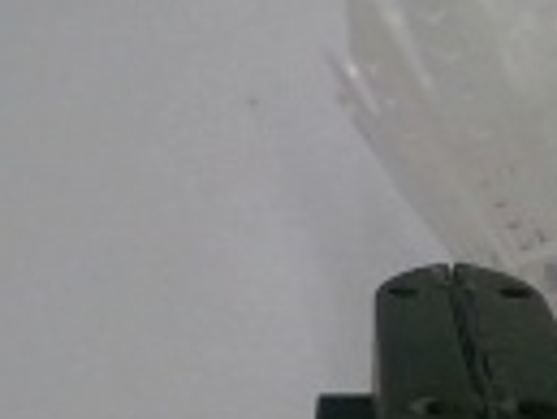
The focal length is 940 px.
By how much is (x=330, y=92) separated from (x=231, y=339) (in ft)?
0.153

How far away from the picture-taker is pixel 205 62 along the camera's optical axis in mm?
171

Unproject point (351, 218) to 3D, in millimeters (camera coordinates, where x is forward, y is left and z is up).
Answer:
(146, -12, -1)

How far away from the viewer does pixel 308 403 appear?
0.132 meters

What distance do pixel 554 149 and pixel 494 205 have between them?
0.010 meters

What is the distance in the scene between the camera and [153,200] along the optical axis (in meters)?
0.157

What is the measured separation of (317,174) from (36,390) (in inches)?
2.15

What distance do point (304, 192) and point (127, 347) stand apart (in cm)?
3.7

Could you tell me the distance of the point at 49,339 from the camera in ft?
0.488

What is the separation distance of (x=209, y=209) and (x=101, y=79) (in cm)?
3.8

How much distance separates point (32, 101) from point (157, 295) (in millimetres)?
51

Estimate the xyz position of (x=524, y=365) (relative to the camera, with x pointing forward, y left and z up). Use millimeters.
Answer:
(80, -22, -14)

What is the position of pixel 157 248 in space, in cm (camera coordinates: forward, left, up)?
(15.2, 1.9, -0.6)

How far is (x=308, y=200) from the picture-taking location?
0.490 ft

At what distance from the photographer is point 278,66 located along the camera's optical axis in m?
0.166

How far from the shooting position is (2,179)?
0.554 feet

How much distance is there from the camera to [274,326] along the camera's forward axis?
0.139 metres

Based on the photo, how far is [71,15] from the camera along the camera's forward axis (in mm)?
186
